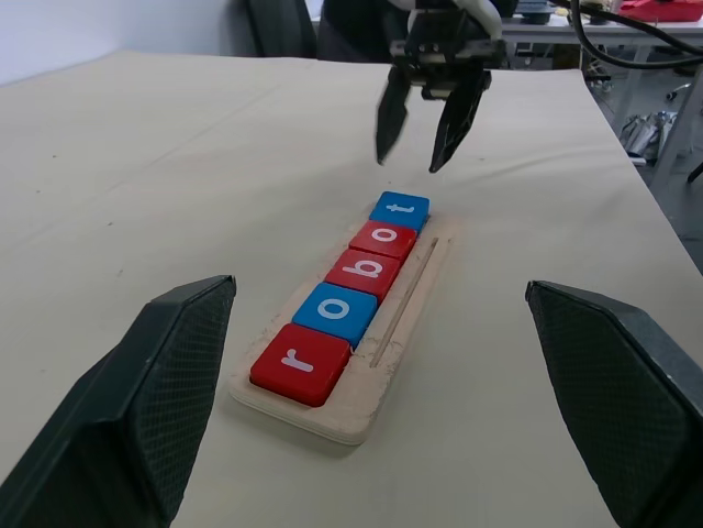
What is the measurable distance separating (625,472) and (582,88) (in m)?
0.552

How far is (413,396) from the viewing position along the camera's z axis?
161mm

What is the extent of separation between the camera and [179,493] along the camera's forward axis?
71 mm

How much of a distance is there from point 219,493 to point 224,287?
0.066m

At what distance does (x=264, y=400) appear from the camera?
15.3 cm

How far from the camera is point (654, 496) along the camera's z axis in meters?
0.062

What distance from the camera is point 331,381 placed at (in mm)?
154

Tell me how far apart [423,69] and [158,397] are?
0.270 metres

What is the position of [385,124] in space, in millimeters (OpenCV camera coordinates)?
(23, -94, 289)

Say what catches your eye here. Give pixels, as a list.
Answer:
- cluttered desk [616, 33]

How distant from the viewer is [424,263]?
0.732 ft

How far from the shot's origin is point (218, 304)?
0.089m

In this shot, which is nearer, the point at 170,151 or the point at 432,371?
the point at 432,371

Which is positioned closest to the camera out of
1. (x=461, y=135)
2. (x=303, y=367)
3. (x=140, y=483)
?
(x=140, y=483)

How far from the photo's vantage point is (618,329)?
70 millimetres

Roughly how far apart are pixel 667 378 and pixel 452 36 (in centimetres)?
25.0

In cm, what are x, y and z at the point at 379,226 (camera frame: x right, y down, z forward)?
(1.6, -2.3, 24.9)

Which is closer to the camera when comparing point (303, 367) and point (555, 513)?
point (555, 513)
